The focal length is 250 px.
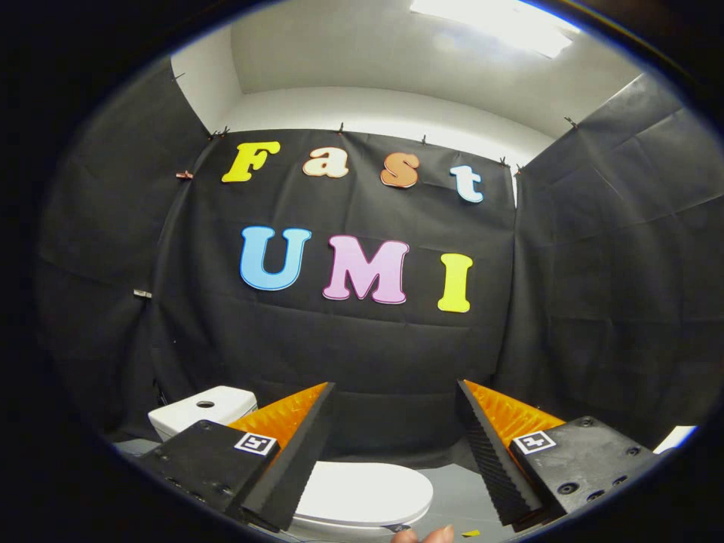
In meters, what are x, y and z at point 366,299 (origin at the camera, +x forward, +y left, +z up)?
(1.013, -0.018, -0.129)

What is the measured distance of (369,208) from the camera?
3.717 ft

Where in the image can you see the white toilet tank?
[201,409]

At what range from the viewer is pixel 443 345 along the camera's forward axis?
99.1cm

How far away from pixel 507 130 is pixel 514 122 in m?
0.28

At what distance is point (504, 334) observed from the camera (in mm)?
1030

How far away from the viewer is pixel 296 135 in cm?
124.5

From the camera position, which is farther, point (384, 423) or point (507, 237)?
point (507, 237)

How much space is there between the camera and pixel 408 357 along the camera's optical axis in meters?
0.96

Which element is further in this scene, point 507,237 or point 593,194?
point 507,237

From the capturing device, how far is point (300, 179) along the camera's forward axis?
3.802ft

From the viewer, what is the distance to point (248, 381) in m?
0.89

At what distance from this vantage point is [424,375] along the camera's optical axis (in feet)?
3.13

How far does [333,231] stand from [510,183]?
113.9 centimetres

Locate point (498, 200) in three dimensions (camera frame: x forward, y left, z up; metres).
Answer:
(1.210, -0.762, 0.485)

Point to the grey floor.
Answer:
(454, 498)

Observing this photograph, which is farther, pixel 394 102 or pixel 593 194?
pixel 394 102

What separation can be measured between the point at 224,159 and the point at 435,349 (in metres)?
1.67

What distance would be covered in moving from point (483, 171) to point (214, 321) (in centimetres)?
170.7

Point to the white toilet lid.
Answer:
[363, 491]
